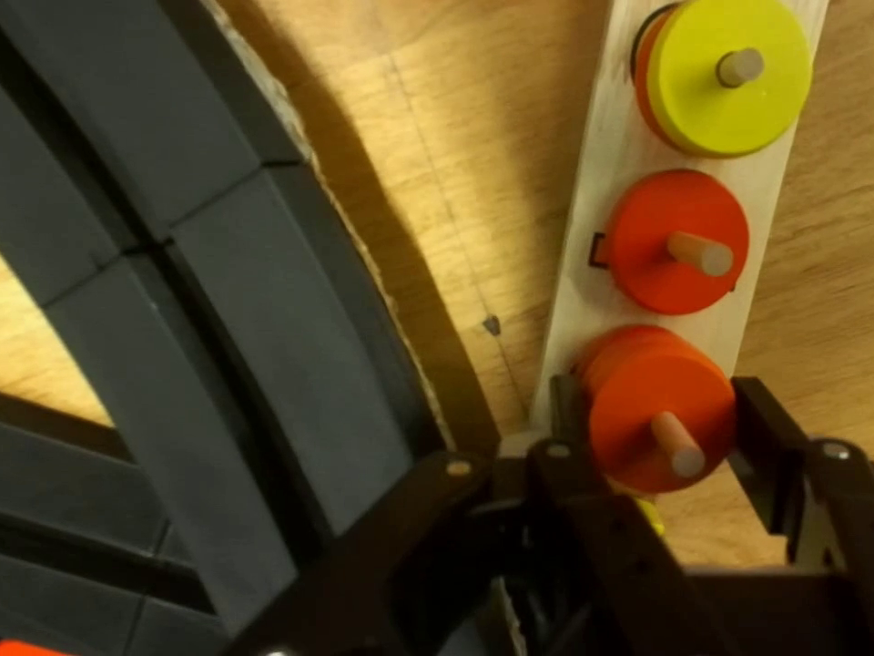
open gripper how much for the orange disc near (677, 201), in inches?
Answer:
1.4in.
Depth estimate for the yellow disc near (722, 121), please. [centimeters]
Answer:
14.9cm.
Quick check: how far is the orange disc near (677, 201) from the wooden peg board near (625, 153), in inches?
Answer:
0.7in.
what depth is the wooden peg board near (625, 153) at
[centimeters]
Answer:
16.8cm.
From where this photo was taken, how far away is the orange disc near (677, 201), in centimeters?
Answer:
16.3cm.
